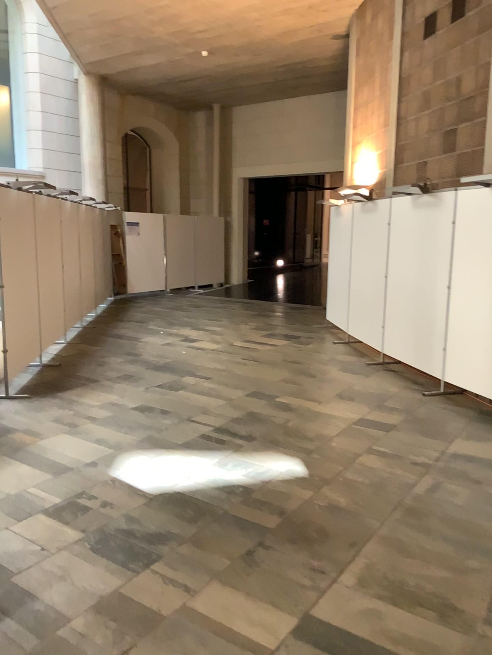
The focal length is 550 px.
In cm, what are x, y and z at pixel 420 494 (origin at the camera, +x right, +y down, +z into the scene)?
(106, 105, 330)

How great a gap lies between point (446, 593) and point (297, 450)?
1.63 metres

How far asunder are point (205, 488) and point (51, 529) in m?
0.92

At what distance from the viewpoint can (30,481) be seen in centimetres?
341

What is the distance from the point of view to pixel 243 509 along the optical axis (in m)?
3.12

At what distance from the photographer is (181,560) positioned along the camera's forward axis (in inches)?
103

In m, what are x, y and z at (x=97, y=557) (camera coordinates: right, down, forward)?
(-0.71, 1.14, 2.62)

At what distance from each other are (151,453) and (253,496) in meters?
0.93

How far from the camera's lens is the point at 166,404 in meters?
4.82

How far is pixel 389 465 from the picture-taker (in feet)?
12.1

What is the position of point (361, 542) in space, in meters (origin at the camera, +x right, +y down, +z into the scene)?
(0.59, 1.13, 2.78)

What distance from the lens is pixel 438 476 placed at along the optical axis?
3.54 meters

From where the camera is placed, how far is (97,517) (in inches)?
118

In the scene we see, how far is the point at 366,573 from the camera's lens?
2531 millimetres

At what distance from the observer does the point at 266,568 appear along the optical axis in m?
2.56

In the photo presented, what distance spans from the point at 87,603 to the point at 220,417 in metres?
2.34
